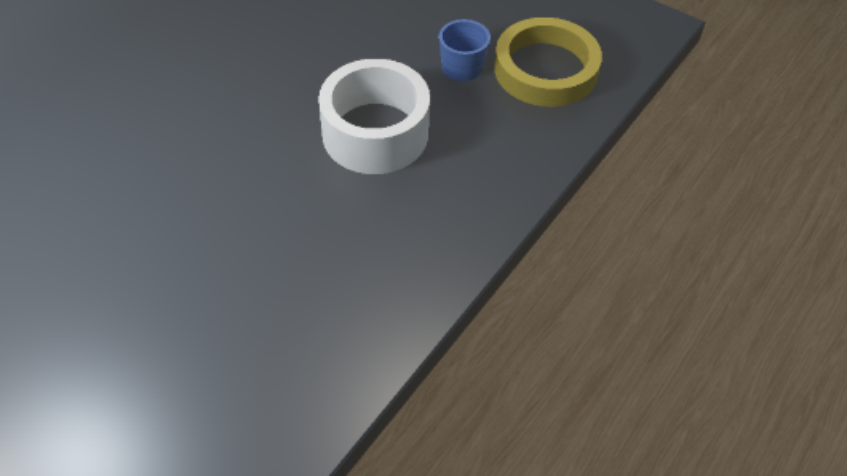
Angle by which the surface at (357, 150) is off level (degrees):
90
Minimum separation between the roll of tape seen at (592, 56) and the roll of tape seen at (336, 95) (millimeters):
86
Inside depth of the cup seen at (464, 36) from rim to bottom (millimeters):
37
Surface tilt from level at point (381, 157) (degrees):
90
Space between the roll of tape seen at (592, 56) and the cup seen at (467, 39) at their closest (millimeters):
8
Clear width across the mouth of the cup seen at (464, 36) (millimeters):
42
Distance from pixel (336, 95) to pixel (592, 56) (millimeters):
248
